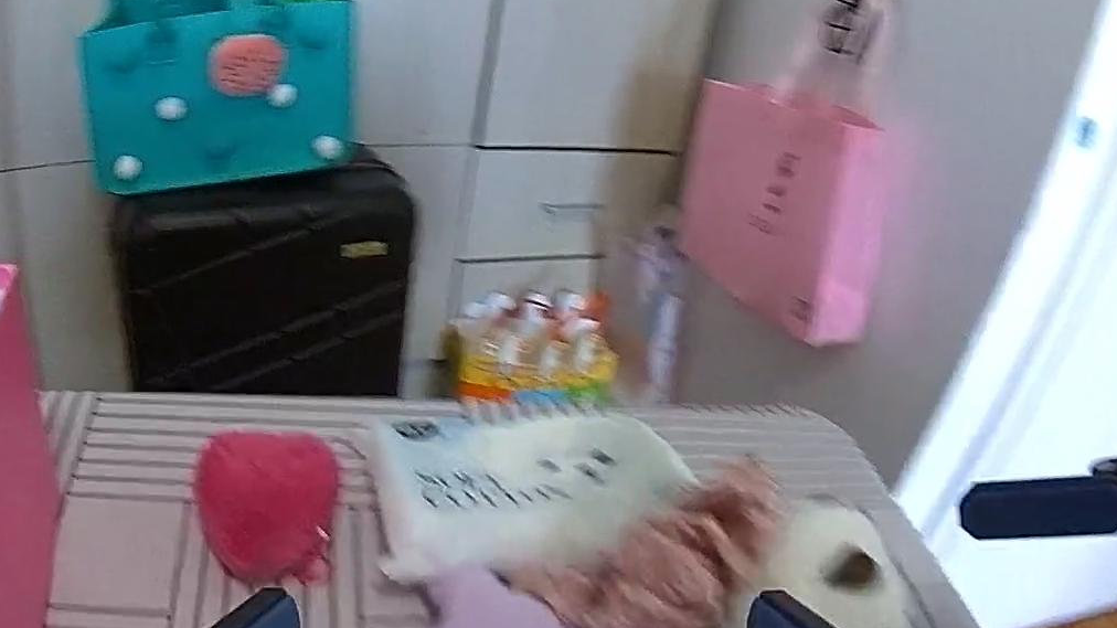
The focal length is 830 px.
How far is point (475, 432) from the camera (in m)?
0.360
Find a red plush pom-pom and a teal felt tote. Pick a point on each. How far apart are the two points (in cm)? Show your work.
Red plush pom-pom: pixel (268, 489), depth ≈ 29.0 cm
Teal felt tote: pixel (220, 75), depth ≈ 74.9 cm
Difference across the image ≈ 42.5 cm
Depth difference = 74.9 - 29.0 = 45.9 cm
Total distance = √(difference across the image² + depth difference²) = √(42.5² + 45.9²) = 62.6 cm
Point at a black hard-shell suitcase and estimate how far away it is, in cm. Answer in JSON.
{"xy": [275, 285], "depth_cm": 88.6}
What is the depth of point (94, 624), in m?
0.263
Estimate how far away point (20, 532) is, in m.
0.239
